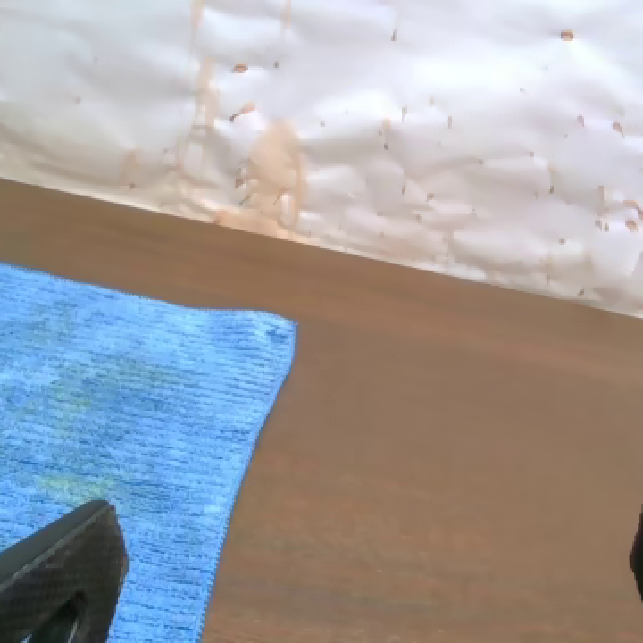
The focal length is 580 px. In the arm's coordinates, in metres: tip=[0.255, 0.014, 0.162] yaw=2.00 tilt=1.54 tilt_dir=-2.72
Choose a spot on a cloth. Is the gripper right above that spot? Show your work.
Cloth: pixel (2, 445)
Going straight down, the gripper lands: below the image
Offset right in the image ≈ -0.171 m
Offset up in the image ≈ 0.159 m
Image right, in the arm's axes = (cos(yaw), sin(yaw)) = (cos(2.00), sin(2.00)) = (-0.416, 0.909)
Image up, in the arm's axes = (-sin(yaw), cos(yaw)) = (-0.909, -0.416)
Move = offset right × image right + offset up × image up = -0.171 × (-0.416, 0.909) + 0.159 × (-0.909, -0.416) = (-0.073, -0.222) m
Goal = tip + move = (0.255, 0.014) + (-0.073, -0.222) = (0.182, -0.208) m
Length of the move = √((-0.073)² + (-0.222)²) = 0.234 m
Lined up (within 0.02 m)? 0.234 ≥ 0.02, so no
